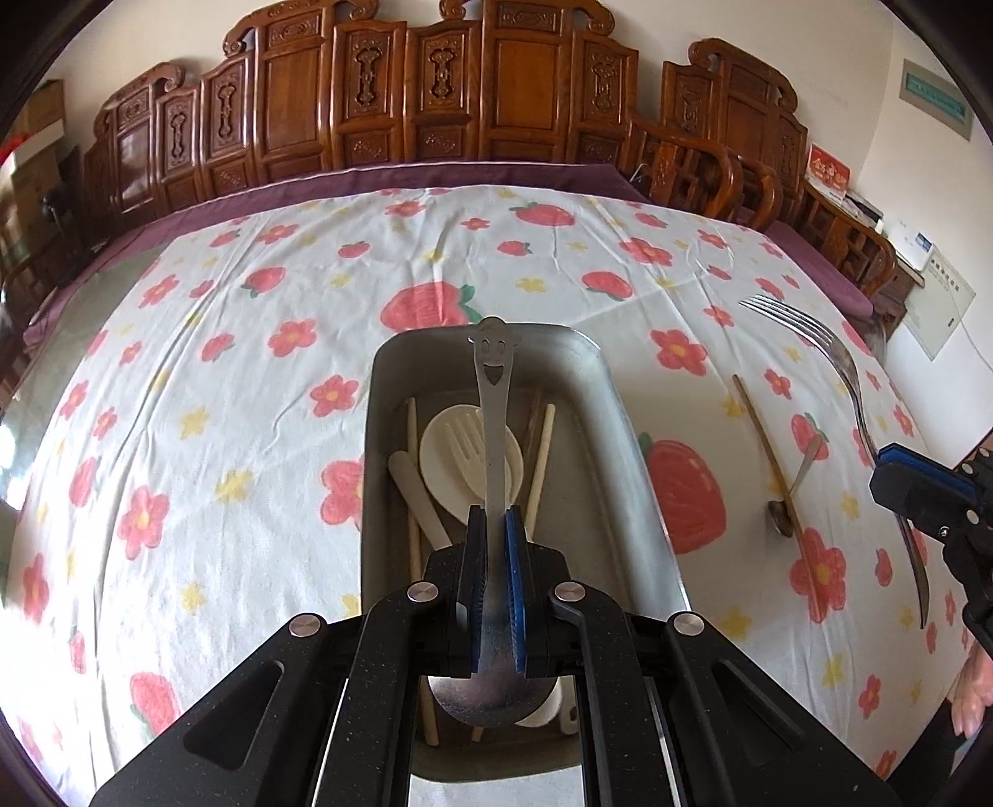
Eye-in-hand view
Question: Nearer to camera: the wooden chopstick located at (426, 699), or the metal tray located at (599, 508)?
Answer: wooden chopstick

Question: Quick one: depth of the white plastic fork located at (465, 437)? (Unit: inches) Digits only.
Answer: 7.6

